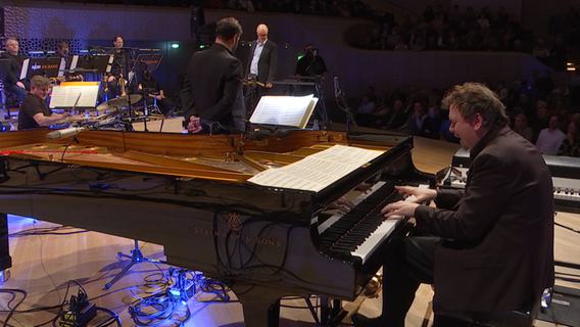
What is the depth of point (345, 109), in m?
4.000
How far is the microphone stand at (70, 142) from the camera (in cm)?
339.9
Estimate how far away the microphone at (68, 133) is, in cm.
274.8
